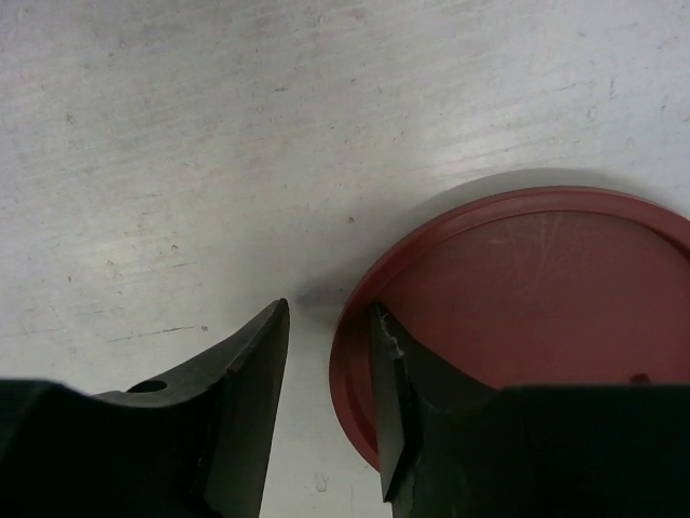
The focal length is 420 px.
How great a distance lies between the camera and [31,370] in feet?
0.588

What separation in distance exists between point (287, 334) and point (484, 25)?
0.111 metres

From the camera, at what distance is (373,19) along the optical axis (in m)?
0.114

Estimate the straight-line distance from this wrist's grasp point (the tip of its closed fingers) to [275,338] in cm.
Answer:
3.1

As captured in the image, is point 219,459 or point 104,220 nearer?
point 219,459

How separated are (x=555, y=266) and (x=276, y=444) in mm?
140

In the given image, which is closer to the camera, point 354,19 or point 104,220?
point 354,19

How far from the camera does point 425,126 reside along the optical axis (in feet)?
0.412

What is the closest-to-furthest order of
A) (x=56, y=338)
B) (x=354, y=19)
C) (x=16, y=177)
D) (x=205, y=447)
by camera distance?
(x=205, y=447)
(x=354, y=19)
(x=16, y=177)
(x=56, y=338)

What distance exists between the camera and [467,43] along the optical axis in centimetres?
11.5

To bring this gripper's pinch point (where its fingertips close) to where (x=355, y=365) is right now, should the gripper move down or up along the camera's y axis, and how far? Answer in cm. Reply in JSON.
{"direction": "down", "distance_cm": 2.2}

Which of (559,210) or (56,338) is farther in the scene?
(56,338)

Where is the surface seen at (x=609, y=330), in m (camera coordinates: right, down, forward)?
(0.095, 0.024, 0.150)

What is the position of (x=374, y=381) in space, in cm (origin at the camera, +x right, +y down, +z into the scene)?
(0.9, 3.4, 12.3)

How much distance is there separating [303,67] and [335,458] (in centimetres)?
16.4

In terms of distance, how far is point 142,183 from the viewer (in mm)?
138

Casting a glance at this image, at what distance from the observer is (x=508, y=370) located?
161 mm

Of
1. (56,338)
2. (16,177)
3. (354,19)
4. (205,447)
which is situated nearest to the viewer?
(205,447)

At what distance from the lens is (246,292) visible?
0.156 metres

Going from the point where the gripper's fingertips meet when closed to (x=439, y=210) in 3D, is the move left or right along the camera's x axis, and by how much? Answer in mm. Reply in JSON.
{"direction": "right", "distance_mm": 37}

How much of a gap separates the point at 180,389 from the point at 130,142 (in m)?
0.092

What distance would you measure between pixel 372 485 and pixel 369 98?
174 mm

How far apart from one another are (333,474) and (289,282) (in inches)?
4.16

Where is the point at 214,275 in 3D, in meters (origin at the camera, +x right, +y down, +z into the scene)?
(-0.048, 0.004, 0.153)

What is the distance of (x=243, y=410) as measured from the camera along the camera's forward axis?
83 millimetres

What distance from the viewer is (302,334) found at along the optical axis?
0.163 meters

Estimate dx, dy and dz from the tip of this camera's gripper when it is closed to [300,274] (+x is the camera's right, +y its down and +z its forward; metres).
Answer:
(-0.010, -0.013, 0.001)
